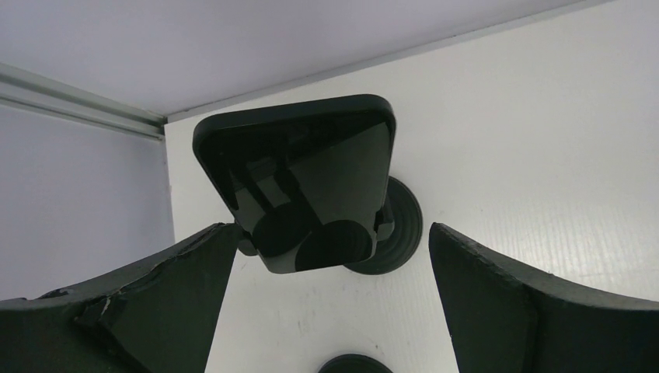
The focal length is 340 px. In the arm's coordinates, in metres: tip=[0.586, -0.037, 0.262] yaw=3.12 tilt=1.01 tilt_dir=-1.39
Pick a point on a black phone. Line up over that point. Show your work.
Black phone: pixel (304, 171)
Where the gripper would land: (348, 229)
Gap right in the picture: about -0.004 m
Gap up in the picture: about 0.024 m
Picture right, in the arm's axes = (cos(yaw), sin(yaw)) = (cos(3.12), sin(3.12)) = (-1.000, 0.022)
Picture up, in the arm's axes = (-sin(yaw), cos(yaw)) = (-0.022, -1.000)
Move = gap right * picture right + gap up * picture up = -0.004 * (-1.000, 0.022) + 0.024 * (-0.022, -1.000) = (0.003, -0.024) m
Target = tip + move = (0.586, -0.037) + (0.003, -0.024) = (0.589, -0.061) m
Distance to move = sqrt(0.003^2 + (-0.024)^2) = 0.024 m
Lined up already (within 0.02 m)? 0.024 >= 0.02, so no
